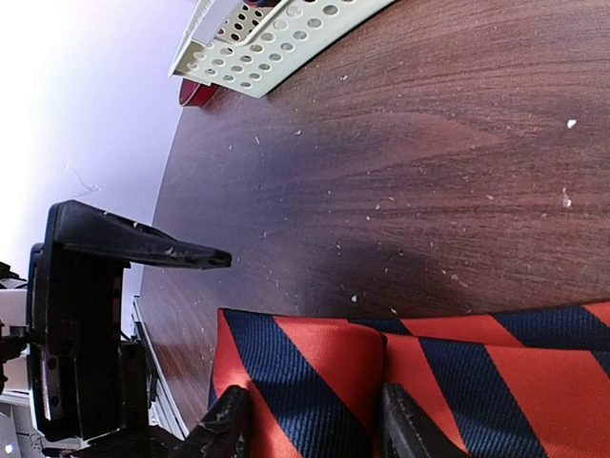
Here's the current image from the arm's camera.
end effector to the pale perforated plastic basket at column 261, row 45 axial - 16.1 cm
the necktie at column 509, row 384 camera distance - 6.8 cm
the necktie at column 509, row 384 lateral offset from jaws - 5.2 cm to the right
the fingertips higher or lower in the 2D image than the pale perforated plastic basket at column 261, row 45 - lower
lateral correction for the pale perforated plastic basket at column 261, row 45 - left
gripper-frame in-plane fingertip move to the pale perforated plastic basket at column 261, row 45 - 3.4 cm to the left and 12.2 cm up
